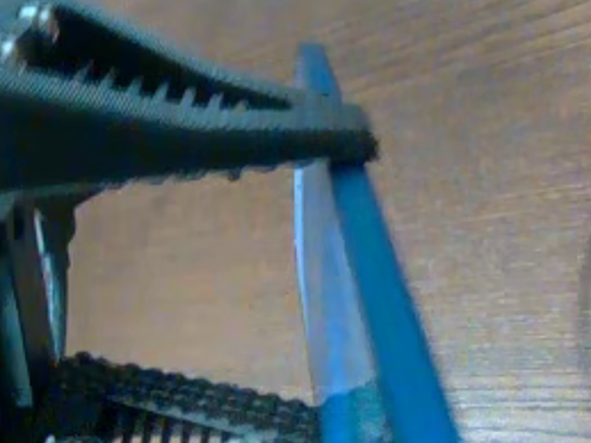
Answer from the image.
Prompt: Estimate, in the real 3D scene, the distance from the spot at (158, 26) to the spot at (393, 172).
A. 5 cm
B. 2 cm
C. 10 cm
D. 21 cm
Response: D.

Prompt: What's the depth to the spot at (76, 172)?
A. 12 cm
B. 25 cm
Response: A.

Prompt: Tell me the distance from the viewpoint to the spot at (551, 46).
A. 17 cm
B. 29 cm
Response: B.

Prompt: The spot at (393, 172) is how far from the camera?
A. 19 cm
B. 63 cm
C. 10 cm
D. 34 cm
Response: D.

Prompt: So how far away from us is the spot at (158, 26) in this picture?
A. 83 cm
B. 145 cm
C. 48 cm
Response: C.

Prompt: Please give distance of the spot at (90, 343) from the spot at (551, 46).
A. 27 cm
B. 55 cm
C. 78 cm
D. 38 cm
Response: D.

